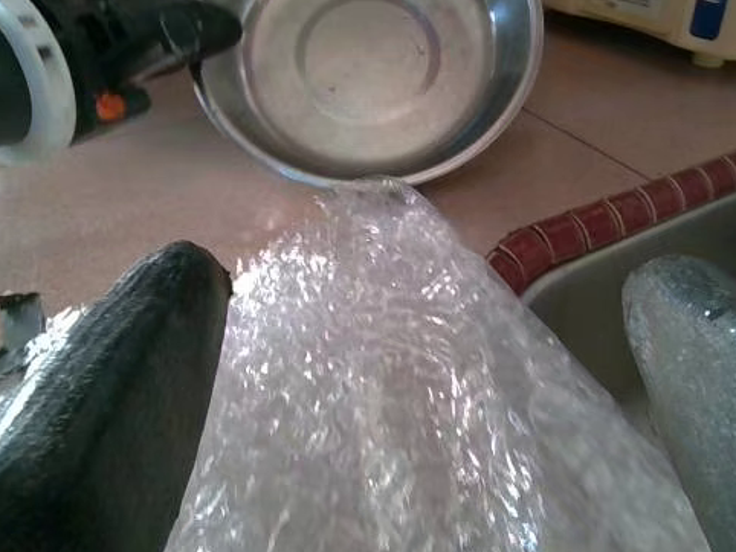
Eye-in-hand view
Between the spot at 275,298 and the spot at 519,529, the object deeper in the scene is the spot at 275,298.
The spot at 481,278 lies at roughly 18.0 centimeters from the camera.
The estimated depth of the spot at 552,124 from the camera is 32.9 centimeters.
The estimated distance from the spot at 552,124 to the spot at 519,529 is 25.8 centimeters.
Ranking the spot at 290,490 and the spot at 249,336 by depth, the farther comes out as the spot at 249,336.
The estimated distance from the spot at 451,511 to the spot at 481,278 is 7.3 centimeters.
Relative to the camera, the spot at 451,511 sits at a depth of 12.7 centimeters.
